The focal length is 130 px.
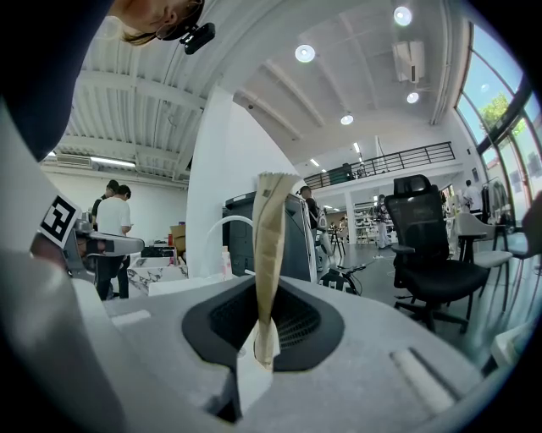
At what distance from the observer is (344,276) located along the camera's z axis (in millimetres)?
836

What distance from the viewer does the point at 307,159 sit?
18.827 ft

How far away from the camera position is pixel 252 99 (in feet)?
12.498

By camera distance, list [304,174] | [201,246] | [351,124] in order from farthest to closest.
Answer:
[304,174], [351,124], [201,246]

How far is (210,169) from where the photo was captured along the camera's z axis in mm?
942

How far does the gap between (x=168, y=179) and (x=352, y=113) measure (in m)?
7.441

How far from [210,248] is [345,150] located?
6525mm

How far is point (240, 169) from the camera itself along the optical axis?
210.4 cm

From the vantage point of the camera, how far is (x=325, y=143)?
5.106 meters

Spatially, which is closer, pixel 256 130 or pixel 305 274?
pixel 305 274

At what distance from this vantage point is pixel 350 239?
4601 millimetres

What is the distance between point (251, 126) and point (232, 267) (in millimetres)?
2845

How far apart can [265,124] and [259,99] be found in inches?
44.84

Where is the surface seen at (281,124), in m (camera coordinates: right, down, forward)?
(0.577, -4.195, 5.240)

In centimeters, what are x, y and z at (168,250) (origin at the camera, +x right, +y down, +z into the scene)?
(-139.2, 49.9, 146.4)

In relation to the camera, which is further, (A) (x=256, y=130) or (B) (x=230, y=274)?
(A) (x=256, y=130)

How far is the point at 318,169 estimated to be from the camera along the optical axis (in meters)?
6.130
